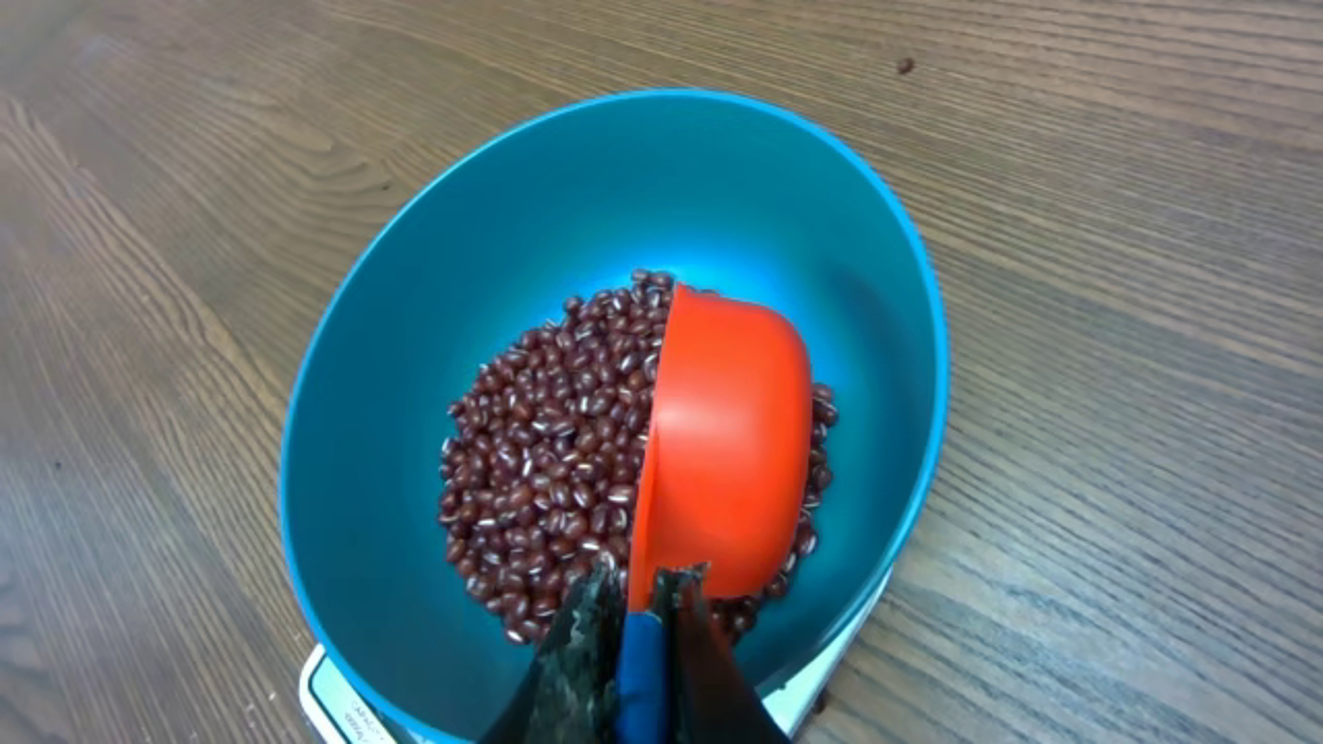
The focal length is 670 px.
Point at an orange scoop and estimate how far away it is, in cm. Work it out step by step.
Location: (732, 399)
Endpoints: (647, 446), (805, 471)
Size in pixels = sqrt((805 - 647)^2 + (471 - 446)^2) = 160 px
Real size ≈ 2.9 cm
Distance = focal length * real size / size in pixels = 670 * 2.9 / 160 = 12.1 cm
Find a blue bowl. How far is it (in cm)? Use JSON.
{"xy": [687, 182], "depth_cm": 20.6}
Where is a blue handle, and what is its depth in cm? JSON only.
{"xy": [641, 668], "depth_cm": 6.9}
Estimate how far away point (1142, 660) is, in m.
0.183
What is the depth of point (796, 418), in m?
0.118
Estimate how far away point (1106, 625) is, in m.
0.189
